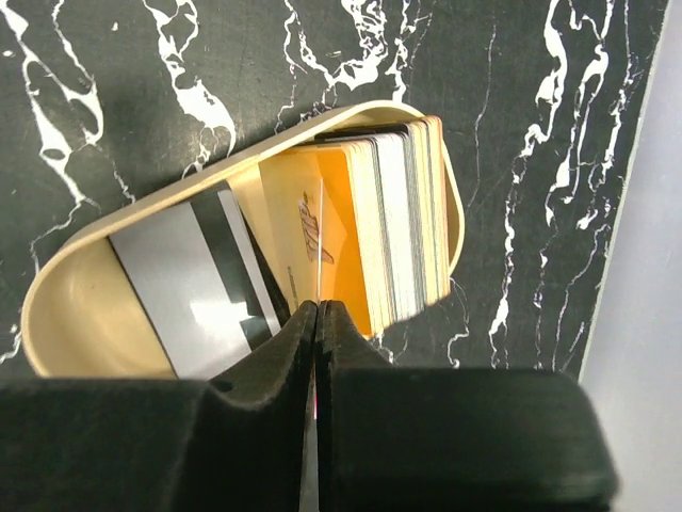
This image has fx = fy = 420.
the depth at the spot at (559, 272), in centimetres? Round it. Spell it out.
Answer: thirty-two centimetres
I'd like the distance from the camera to the spot at (66, 148). I need it in centimetres. Round it. Spell it out.
Answer: seventeen centimetres
Estimate the distance between the camera and the spot at (171, 56). I need it in centimetres. Round it. Spell it out.
Answer: eighteen centimetres
Who's closer to the camera, the spot at (384, 242) or the spot at (274, 277)?
Answer: the spot at (384, 242)
What is the depth value of the spot at (663, 189), in centimetres? Round it. Spell it out.
Answer: thirty-four centimetres
What depth would a depth sensor at the camera report for the spot at (47, 150), in centimetres? Round it. Spell it out.
Answer: seventeen centimetres
